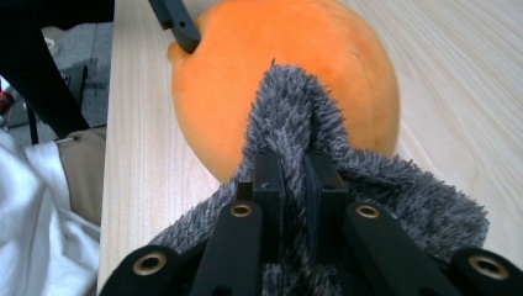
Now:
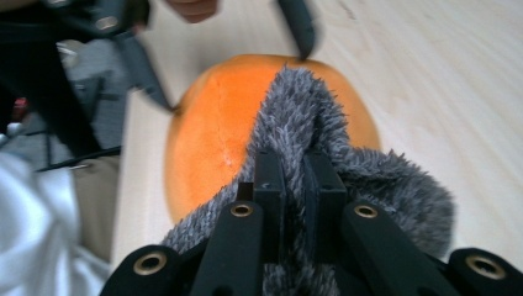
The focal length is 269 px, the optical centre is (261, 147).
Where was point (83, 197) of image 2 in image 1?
[71, 165]
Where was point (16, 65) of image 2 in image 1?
out of view
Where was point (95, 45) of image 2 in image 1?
[75, 32]
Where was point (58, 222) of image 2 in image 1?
[47, 187]
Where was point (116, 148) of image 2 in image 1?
[103, 125]
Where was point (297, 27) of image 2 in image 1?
moved
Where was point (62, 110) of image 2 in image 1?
[44, 86]
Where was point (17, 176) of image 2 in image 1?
[3, 148]
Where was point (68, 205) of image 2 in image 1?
[56, 172]
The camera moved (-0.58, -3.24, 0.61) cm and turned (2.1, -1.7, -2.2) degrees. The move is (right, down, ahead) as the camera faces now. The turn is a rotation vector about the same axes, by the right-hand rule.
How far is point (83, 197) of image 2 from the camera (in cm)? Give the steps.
In image 1: (71, 165)
Lens distortion: small
Without the rotation = (71, 165) rotated by (-2.1, 1.7, 2.2) degrees = (82, 167)
Disparity in y = 167 - 197 = -30 px
Pixels from centre = 167 - 147 = 20 px
Depth = (focal length * move down - pixels from centre * move ahead) / disparity = (269 * (-3.24) - 20 * 0.61) / (-30) = (-871.56 - 12.2) / (-30) = -883.76 / (-30) = 29.5 cm
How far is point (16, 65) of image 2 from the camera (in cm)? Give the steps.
In image 1: out of view, so can't triangulate
Depth by eye ~ 32.6 cm
